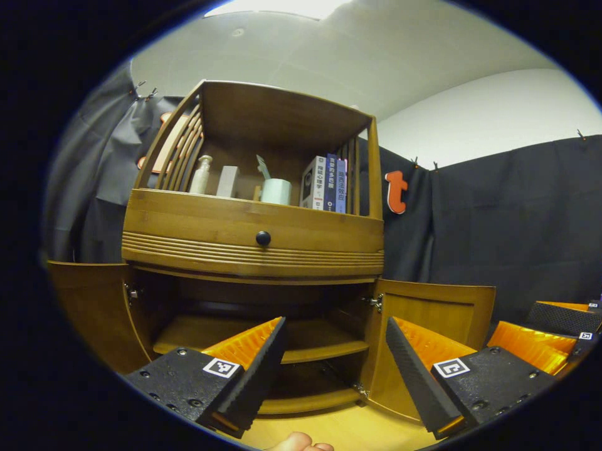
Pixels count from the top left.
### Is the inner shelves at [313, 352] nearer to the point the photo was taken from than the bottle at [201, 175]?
Yep

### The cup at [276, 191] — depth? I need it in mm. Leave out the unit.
535

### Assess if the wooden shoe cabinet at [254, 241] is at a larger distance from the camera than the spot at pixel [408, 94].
Nope

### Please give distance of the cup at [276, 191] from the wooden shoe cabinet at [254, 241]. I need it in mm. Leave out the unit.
235

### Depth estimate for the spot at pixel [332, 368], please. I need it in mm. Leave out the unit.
567

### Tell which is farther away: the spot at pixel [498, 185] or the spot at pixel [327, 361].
spot at pixel [498, 185]

